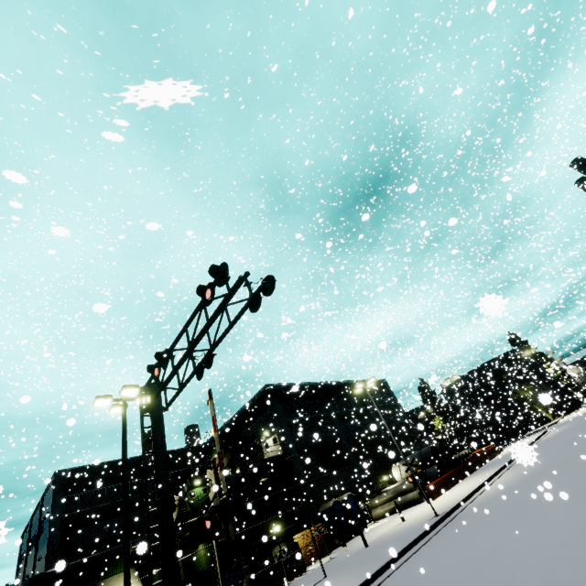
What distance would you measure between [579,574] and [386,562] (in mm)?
8155

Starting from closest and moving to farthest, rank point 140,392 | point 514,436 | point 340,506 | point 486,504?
point 140,392 → point 486,504 → point 340,506 → point 514,436

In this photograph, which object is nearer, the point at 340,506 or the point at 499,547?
the point at 499,547

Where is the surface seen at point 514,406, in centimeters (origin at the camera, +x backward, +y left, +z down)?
(-5016, -3785, 1951)

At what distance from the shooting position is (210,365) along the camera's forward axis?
10.8 meters

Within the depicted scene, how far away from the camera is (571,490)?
10.6m

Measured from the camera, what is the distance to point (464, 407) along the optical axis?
184 feet

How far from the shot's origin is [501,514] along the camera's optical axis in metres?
11.8

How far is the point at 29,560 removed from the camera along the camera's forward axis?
3325cm

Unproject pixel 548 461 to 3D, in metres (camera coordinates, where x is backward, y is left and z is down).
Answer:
(-17.73, -15.49, 10.22)

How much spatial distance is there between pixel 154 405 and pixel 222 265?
7.46 metres

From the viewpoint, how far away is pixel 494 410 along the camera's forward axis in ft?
170

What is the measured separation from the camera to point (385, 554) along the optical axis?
508 inches

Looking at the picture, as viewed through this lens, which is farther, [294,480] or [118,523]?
[118,523]

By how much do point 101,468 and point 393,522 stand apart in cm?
3022

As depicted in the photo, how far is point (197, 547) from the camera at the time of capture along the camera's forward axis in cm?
919

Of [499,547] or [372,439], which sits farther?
[372,439]

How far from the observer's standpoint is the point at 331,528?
24.6 metres

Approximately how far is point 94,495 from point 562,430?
49.0m

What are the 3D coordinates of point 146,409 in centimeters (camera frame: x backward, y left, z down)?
(-1147, 572, 457)

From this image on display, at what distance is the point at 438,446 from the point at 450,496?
45.7 ft

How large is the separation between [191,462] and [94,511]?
10808 millimetres

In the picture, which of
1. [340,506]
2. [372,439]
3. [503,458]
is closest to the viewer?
[340,506]
